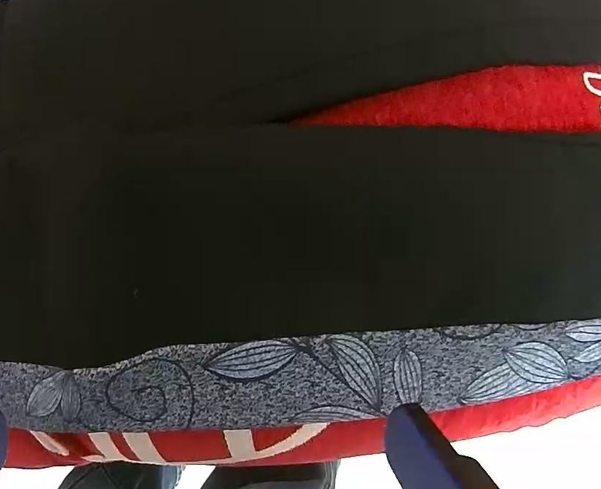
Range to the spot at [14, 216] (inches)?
~8.2 inches
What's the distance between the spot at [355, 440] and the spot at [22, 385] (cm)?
~20.9 centimeters
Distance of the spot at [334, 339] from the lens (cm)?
~22.8 centimeters
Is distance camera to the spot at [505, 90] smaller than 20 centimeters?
No
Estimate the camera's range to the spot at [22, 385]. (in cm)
~21.0 centimeters
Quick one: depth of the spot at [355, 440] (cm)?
~27.0 centimeters
